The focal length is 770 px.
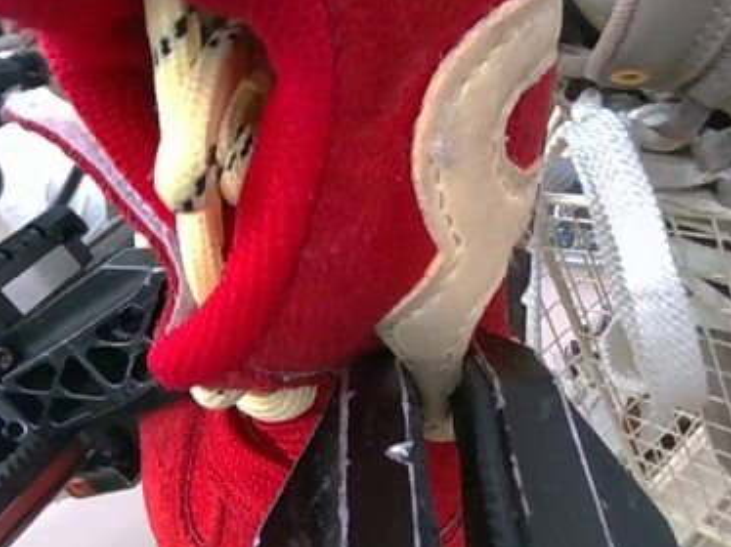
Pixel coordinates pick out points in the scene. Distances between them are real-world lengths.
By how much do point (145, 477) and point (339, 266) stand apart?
0.09m

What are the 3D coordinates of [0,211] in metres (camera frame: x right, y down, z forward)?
(-0.086, -0.014, 0.179)

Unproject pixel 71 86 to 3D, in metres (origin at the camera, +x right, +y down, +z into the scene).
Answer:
(-0.027, -0.017, 0.069)

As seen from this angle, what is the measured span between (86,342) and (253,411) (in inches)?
2.75

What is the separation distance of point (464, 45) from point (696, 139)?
0.494 ft

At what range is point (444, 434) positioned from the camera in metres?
0.09

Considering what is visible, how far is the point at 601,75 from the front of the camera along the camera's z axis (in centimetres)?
19.3

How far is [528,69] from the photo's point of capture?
7.9 cm

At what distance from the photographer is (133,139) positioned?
2.78 inches

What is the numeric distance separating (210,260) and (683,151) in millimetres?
175

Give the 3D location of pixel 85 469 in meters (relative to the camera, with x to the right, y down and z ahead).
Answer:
(-0.059, 0.041, 0.159)

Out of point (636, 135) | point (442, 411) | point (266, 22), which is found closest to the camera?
point (266, 22)

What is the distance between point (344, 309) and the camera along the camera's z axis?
3.01 inches

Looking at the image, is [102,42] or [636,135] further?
[636,135]

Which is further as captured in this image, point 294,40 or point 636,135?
point 636,135

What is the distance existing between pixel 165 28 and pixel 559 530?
5.3 cm

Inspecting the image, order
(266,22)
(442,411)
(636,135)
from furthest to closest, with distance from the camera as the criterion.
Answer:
(636,135)
(442,411)
(266,22)

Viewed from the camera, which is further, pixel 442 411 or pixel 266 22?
pixel 442 411

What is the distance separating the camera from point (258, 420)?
3.93 inches

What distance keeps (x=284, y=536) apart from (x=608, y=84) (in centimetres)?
16.6

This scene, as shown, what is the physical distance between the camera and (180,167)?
0.07 metres

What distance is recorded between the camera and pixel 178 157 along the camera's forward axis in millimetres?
66

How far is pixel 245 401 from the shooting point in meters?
0.09
